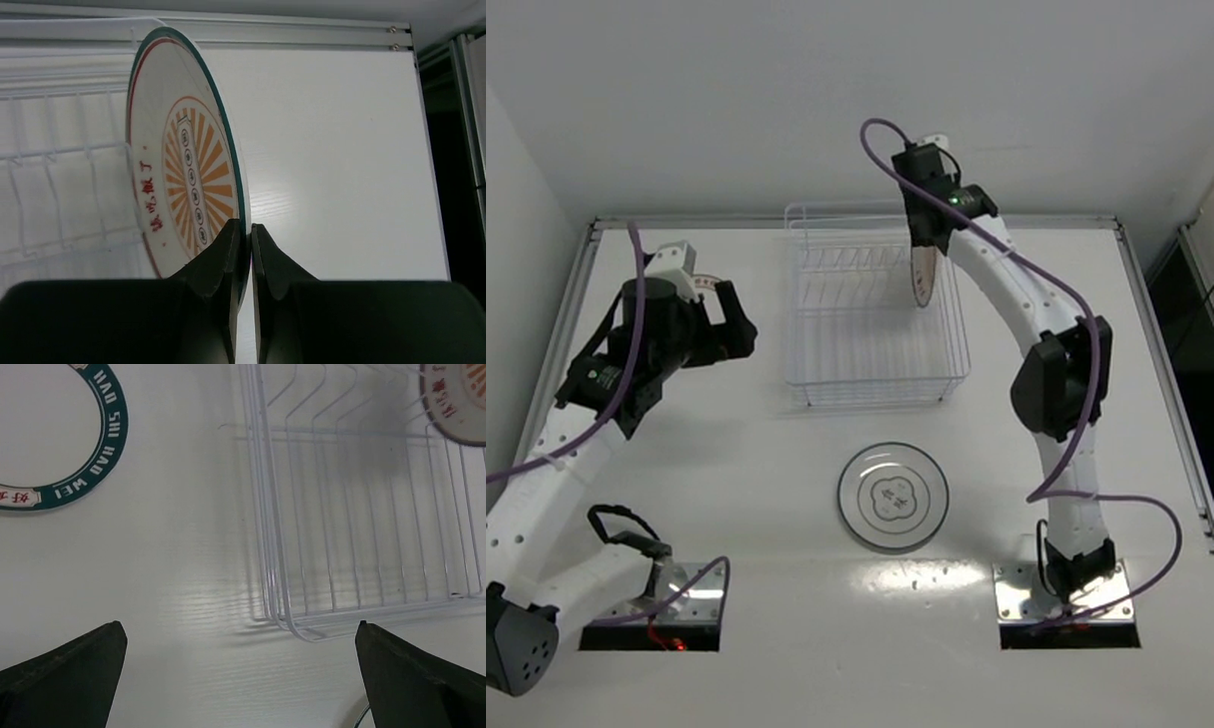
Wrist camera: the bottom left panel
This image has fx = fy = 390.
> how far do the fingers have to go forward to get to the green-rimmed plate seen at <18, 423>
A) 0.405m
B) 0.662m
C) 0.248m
C
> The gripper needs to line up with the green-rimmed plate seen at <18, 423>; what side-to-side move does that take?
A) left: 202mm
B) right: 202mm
A
